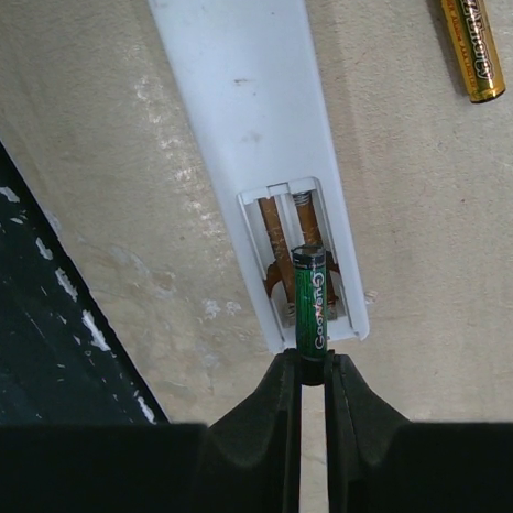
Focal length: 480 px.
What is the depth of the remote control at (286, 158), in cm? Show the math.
Real size ≈ 3.4 cm
Endpoints: (209, 175), (332, 149)
Size in the image = √((332 - 209)² + (175 - 149)²) = 126 px
Depth = focal length · real size / size in the image = 480 · 3.4 / 126 = 13.0 cm
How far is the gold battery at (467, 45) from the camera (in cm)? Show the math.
Real size ≈ 1.0 cm
Endpoints: (454, 49), (492, 38)
Size in the image = √((492 - 454)² + (49 - 38)²) = 40 px
Depth = focal length · real size / size in the image = 480 · 1.0 / 40 = 12.0 cm
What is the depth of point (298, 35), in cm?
11.3
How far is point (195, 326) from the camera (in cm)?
18.1
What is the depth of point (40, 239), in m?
0.16
